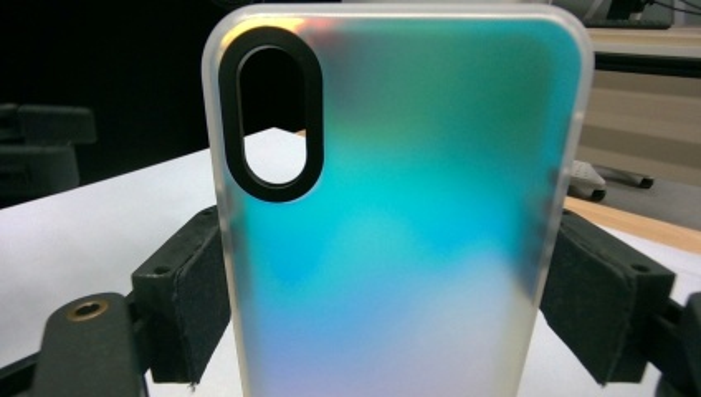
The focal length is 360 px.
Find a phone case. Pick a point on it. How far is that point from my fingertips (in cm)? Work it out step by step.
Where the fingertips would meet: at (377, 219), depth ≈ 11.2 cm
Phone case: at (387, 263), depth ≈ 8.0 cm
Ahead = object depth - fingertip depth = 8.0 - 11.2 = -3.2 cm
Right of the fingertips ≈ 0.0 cm
Down from the fingertips ≈ 0.8 cm
Distance = √(ahead² + right² + down²) = √((-3.2)² + 0.0² + 0.8²) = 3.3 cm
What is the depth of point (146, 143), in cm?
122.8
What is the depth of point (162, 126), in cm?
126.5
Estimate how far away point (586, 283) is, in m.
0.073
